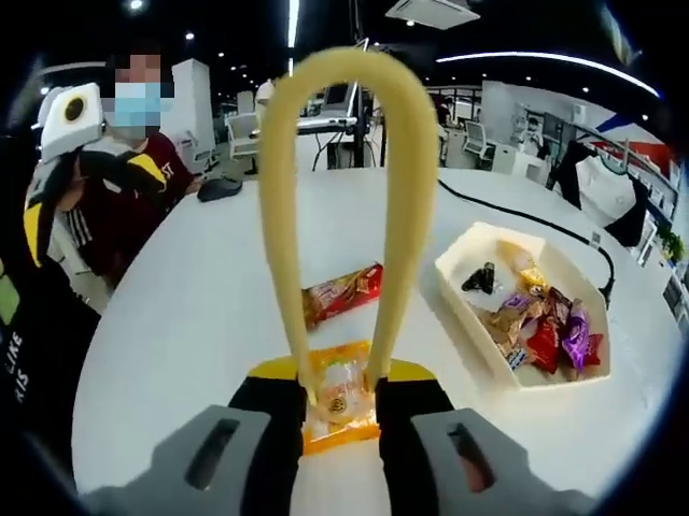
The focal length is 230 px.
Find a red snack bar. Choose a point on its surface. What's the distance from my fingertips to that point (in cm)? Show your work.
Where the fingertips would meet: at (360, 348), depth ≈ 12.8 cm
Red snack bar: at (341, 292), depth ≈ 16.8 cm
Forward = object depth − fingertip depth = 16.8 − 12.8 = 4.0 cm
Right of the fingertips ≈ -1.1 cm
Down from the fingertips ≈ -2.8 cm
Straight-line distance = √(forward² + right² + down²) = √(4.0² + (-1.1)² + (-2.8)²) = 5.0 cm
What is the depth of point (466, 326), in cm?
13.6
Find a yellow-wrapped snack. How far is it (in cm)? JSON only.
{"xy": [337, 399], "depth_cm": 9.1}
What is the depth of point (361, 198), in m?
0.354
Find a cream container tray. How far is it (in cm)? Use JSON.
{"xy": [473, 326], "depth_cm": 12.5}
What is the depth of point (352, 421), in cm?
8.6
